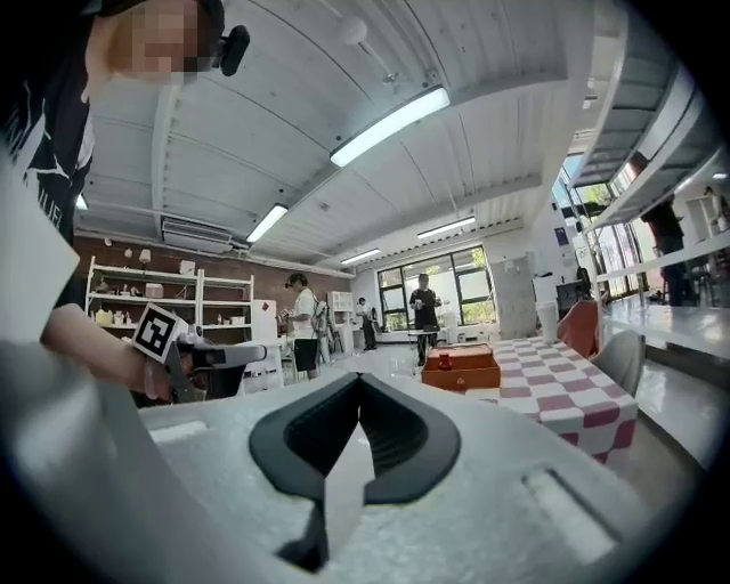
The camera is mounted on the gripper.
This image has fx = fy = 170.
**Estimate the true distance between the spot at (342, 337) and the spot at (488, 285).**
It's about 449.6 centimeters.

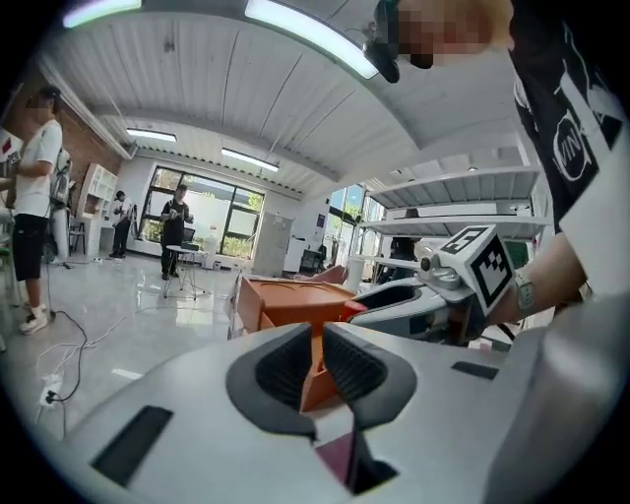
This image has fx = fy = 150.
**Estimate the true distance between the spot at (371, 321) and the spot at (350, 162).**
It's about 335.9 centimeters.

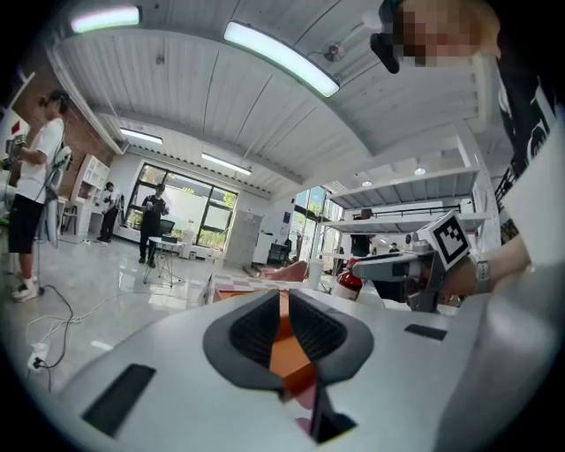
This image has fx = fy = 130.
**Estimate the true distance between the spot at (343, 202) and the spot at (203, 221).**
It's about 434.7 centimeters.

